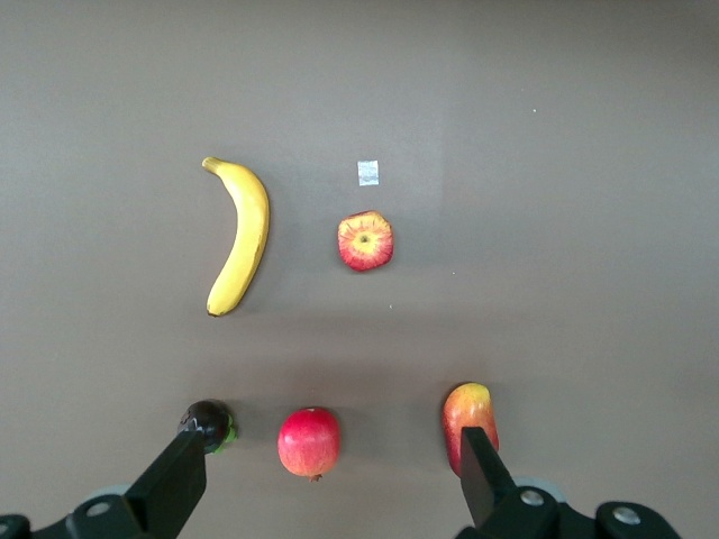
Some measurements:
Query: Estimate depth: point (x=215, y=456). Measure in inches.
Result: Its depth is about 22.5 inches.
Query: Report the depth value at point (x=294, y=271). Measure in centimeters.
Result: 54.6 centimeters or so.
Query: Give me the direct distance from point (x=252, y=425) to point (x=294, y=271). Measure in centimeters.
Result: It comes to 21.0 centimeters.
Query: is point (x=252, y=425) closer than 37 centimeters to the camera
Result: No
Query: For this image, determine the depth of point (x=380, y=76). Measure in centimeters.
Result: About 52.1 centimeters from the camera.
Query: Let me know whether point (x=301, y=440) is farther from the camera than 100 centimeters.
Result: No
